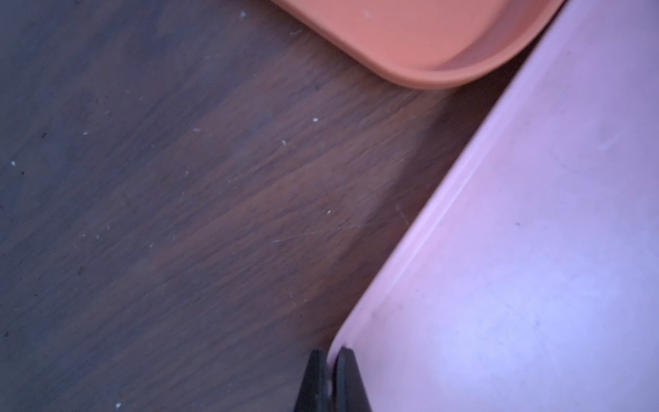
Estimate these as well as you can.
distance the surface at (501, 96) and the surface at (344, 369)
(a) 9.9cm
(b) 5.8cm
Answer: a
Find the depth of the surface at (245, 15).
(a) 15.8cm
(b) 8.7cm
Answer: b
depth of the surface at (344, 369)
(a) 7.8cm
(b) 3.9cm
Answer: a
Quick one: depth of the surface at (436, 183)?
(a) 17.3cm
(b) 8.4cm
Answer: b
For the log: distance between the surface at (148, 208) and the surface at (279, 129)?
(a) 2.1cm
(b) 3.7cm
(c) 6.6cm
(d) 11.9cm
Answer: c
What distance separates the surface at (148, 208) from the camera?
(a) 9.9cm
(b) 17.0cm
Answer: a
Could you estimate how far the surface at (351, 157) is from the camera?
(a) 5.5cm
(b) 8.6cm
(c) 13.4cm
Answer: b
